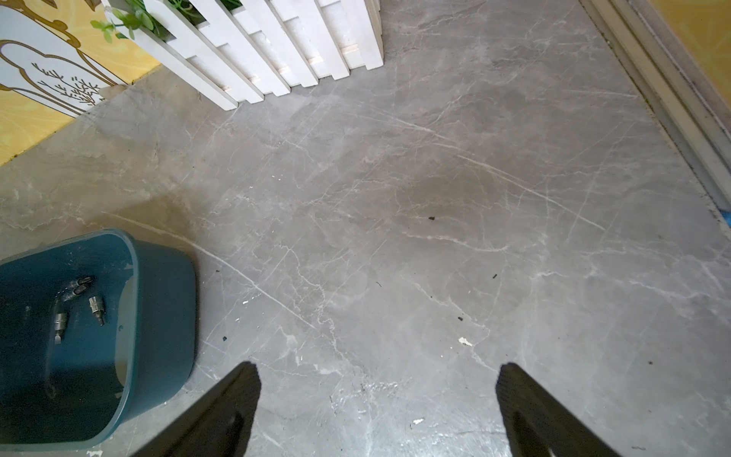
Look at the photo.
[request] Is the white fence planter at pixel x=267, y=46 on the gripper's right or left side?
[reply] To bring the tool in line with the white fence planter at pixel x=267, y=46, nudge it left.
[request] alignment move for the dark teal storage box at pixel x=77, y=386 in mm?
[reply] In the plane perpendicular to the gripper's axis, the tool must move to align with the dark teal storage box at pixel x=77, y=386 by 343 mm to the left and 195 mm down.
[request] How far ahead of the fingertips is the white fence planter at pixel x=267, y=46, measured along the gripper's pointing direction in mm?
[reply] Depth-wise, along the approach, the white fence planter at pixel x=267, y=46 lies in front of the fingers by 230 mm.
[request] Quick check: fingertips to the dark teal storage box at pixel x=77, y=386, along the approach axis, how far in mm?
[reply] Along the gripper's pointing direction, the dark teal storage box at pixel x=77, y=386 lies ahead of the fingertips by 124 mm.
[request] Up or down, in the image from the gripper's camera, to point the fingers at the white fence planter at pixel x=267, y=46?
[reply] Judging by the wrist camera, the tool tip reaches alignment with the white fence planter at pixel x=267, y=46 by moving up.
